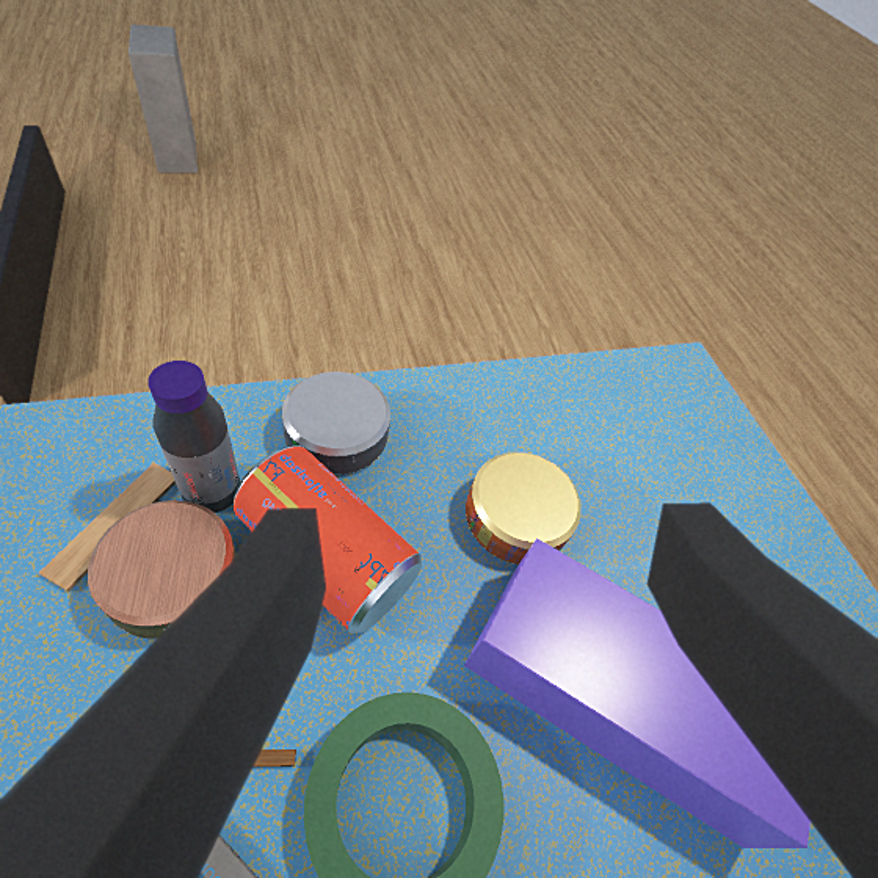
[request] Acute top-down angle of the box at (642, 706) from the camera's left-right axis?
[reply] 30°
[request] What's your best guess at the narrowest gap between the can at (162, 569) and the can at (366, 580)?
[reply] 0.9 cm
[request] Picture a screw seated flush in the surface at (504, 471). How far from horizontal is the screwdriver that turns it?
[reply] 90°
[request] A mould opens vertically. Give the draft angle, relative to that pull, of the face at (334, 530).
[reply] 82°
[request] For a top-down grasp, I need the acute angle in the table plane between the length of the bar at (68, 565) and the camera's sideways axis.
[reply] 63°
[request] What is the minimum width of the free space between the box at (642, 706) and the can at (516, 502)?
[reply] 0.4 cm
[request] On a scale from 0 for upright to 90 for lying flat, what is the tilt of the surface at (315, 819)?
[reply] 90°
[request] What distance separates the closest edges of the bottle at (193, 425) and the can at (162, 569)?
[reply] 0.8 cm
